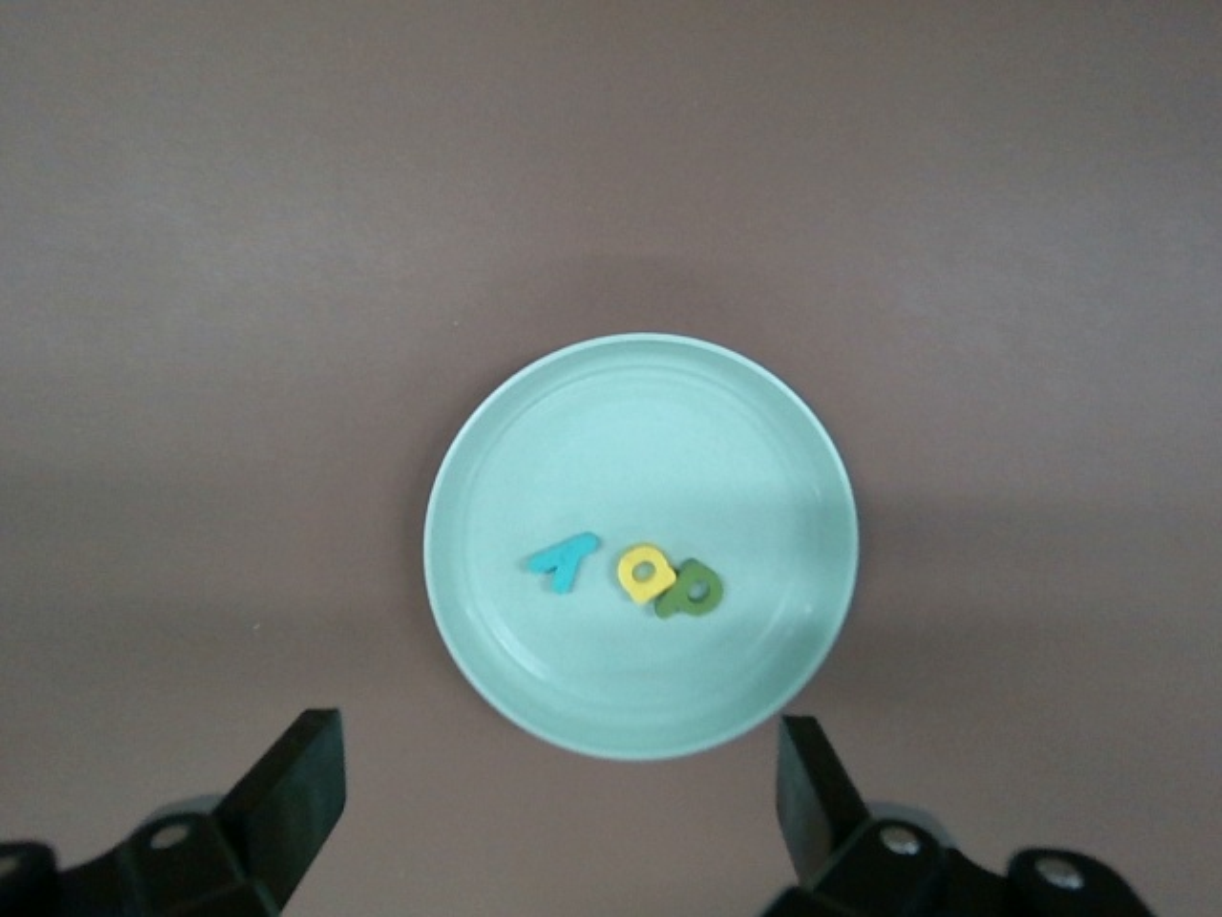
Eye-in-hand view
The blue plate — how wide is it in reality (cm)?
19.7
